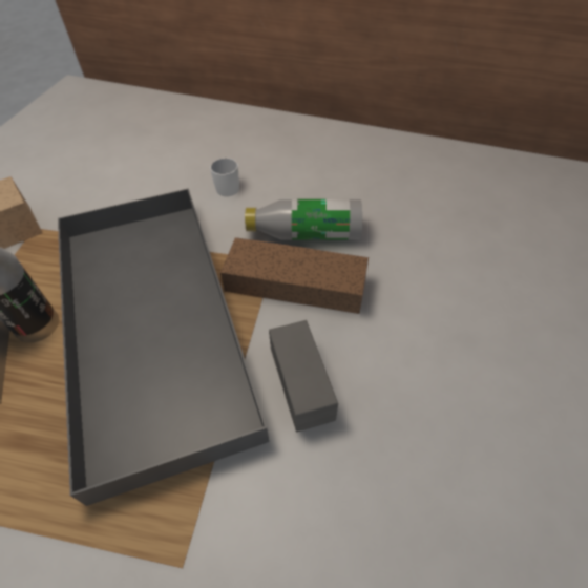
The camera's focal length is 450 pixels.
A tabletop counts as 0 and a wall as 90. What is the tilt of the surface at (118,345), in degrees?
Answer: 0
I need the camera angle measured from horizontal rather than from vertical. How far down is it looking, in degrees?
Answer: 52
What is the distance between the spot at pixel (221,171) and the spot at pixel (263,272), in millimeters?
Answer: 216
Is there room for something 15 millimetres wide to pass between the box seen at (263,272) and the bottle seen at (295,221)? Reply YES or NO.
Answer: YES
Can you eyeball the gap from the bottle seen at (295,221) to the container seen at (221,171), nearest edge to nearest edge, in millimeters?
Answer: 65
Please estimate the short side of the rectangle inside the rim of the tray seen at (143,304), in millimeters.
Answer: 161
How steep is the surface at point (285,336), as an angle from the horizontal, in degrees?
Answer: 0
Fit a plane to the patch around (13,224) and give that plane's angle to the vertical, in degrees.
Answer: 0
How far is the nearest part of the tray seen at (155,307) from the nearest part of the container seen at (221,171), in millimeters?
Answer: 41
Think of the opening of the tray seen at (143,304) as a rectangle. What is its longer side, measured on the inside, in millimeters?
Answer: 341
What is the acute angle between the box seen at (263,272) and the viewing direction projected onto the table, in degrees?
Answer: 77
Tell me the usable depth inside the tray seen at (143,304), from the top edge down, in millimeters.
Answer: 33
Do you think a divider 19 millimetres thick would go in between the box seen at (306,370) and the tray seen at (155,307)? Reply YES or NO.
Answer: YES
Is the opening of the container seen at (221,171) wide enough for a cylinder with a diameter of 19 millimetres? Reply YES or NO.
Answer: YES
